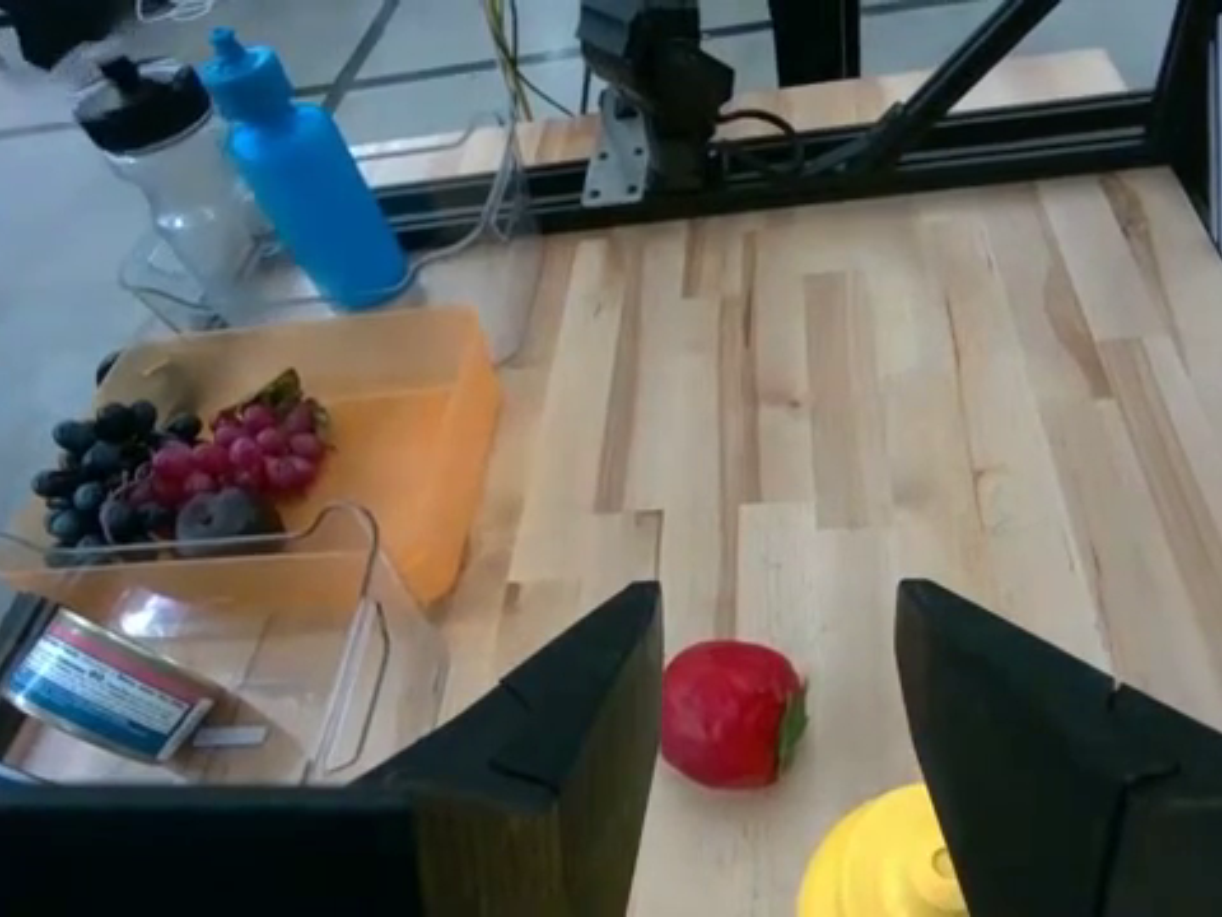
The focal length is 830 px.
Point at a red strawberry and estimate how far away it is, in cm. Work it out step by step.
Position in the image: (734, 689)
Endpoints: (734, 643), (734, 785)
Span in the image = 785 - 643 = 142 px
True span ≈ 5.9 cm
Distance from the camera = focal length × true span / span in the image = 830 × 5.9 / 142 = 34.5 cm
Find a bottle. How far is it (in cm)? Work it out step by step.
Position in the image: (286, 143)
Endpoints: (254, 192), (342, 141)
Span in the image = √((342 - 254)² + (192 - 141)²) = 102 px
True span ≈ 6.9 cm
Distance from the camera = focal length × true span / span in the image = 830 × 6.9 / 102 = 56.1 cm
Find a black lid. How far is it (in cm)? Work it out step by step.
Position in the image: (138, 110)
Endpoints: (81, 122), (197, 78)
Span in the image = √((197 - 81)² + (122 - 78)²) = 124 px
True span ≈ 6.4 cm
Distance from the camera = focal length × true span / span in the image = 830 × 6.4 / 124 = 42.8 cm
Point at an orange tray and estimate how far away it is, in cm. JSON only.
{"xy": [393, 368], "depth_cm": 56.3}
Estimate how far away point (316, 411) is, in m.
0.555
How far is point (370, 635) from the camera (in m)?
0.347
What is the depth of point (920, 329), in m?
0.540
